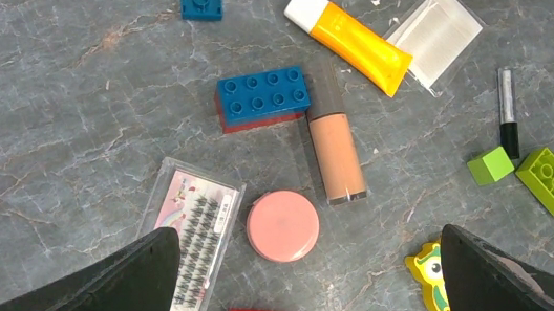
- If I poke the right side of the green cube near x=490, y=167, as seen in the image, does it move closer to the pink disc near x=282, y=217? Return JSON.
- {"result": "yes"}
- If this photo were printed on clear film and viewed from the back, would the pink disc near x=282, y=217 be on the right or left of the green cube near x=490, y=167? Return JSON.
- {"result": "right"}
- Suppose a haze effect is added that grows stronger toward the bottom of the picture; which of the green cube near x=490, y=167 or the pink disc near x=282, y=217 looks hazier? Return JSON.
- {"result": "the pink disc"}
